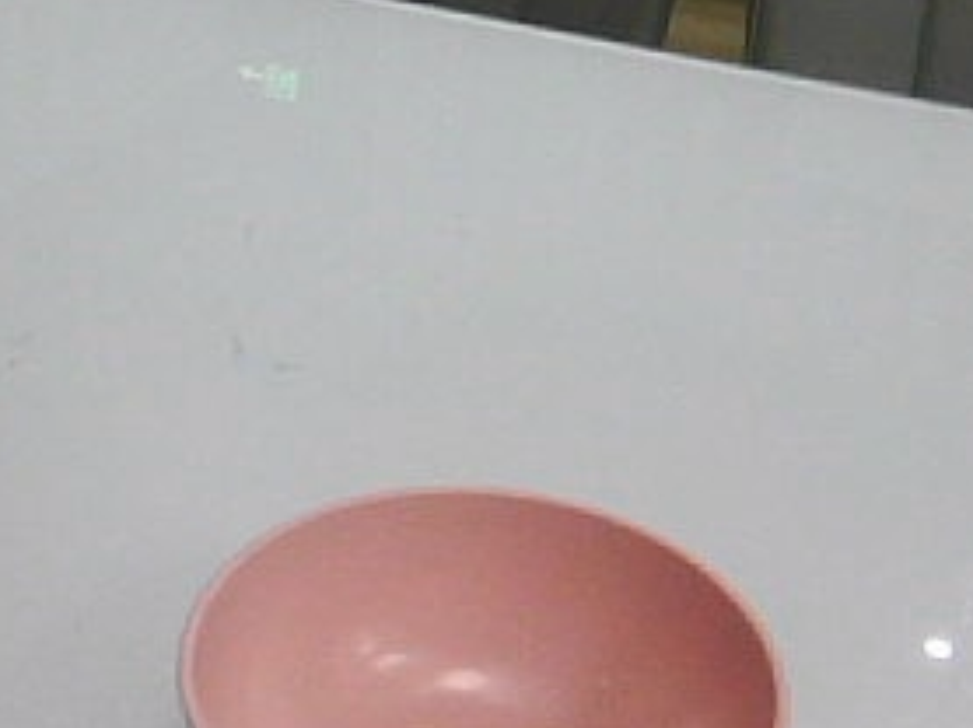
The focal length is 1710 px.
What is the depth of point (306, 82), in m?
0.836
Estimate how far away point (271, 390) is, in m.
0.588
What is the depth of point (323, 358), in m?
0.610
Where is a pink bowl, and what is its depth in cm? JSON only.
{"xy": [449, 631], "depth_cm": 45.3}
